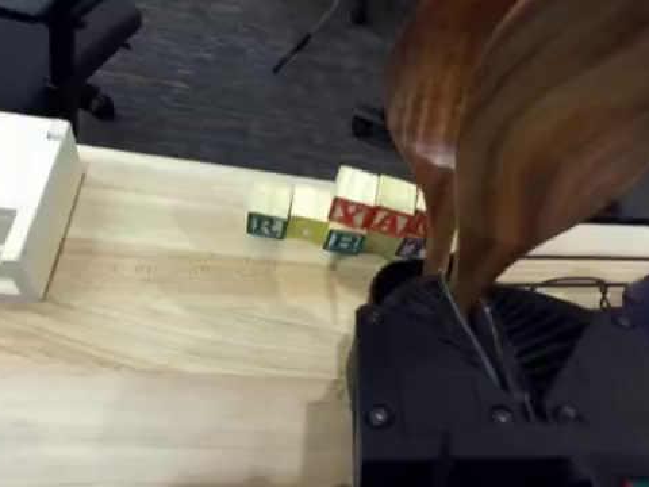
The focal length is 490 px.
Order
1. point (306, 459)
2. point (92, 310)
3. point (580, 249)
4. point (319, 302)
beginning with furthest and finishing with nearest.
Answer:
point (580, 249), point (319, 302), point (92, 310), point (306, 459)

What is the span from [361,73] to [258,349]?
1.768 metres

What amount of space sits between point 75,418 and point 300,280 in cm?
16.7

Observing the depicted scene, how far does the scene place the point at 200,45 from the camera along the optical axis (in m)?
1.833

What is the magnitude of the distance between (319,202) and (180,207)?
108 mm

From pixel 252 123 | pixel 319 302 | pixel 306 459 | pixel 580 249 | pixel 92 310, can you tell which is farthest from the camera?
pixel 252 123

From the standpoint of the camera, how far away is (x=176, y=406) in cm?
30.6

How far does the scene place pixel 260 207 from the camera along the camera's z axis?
0.366 meters

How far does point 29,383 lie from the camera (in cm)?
29.7

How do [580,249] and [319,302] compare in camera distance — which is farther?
[580,249]

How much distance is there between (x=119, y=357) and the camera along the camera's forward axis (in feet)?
1.033

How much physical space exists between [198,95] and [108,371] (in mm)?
1528

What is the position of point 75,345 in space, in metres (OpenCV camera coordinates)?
(-0.155, 0.064, 0.314)

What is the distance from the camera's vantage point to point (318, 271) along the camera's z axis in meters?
0.381

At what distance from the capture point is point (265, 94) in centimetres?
175.9

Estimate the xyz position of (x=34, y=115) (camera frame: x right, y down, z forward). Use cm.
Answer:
(-49.9, -22.0, 87.6)

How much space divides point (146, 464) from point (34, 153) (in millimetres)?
205

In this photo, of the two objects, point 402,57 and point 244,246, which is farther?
point 244,246

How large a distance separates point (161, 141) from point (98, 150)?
1225mm

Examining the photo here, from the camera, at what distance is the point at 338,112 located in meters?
1.779

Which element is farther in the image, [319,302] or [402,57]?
[319,302]

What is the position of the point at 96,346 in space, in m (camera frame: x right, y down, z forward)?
(-0.143, 0.065, 0.316)

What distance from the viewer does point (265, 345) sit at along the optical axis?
339 millimetres
